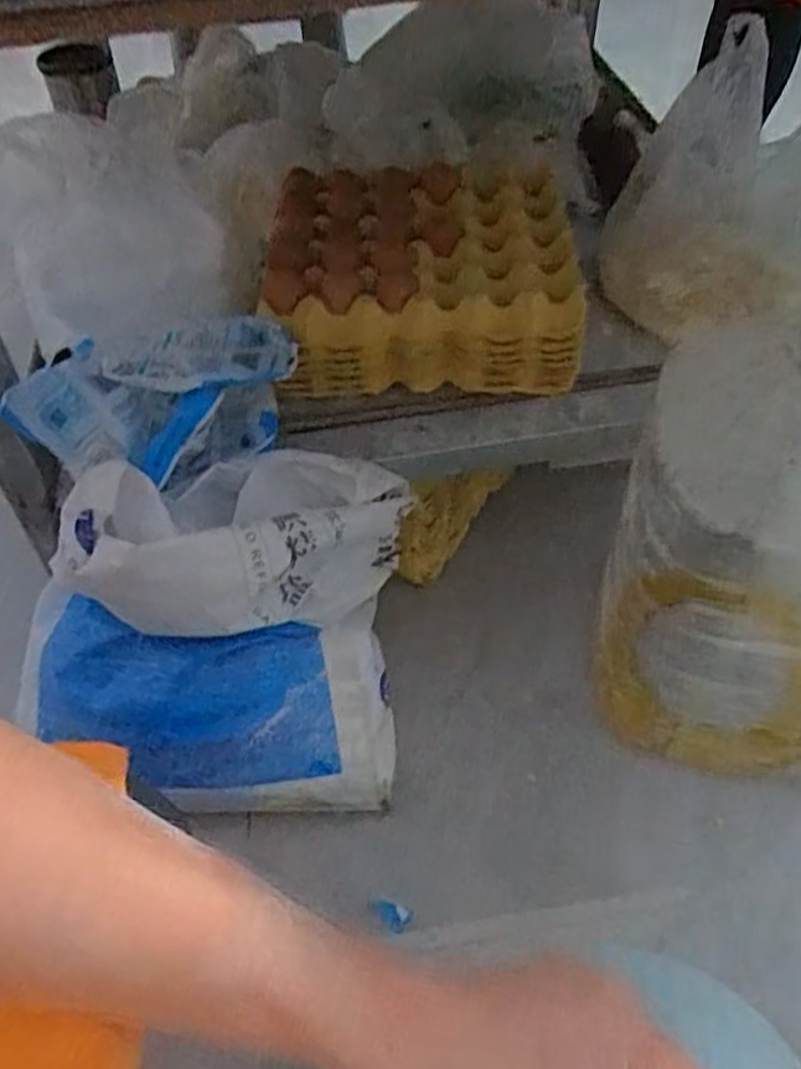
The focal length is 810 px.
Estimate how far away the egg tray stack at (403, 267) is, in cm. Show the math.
Edge pixels: (260, 281), (584, 281)
Actual size: about 32.3 cm
Apparent size = 584 - 260 = 324 px
Depth = focal length * actual size / apparent size = 810 * 32.3 / 324 = 80.7 cm
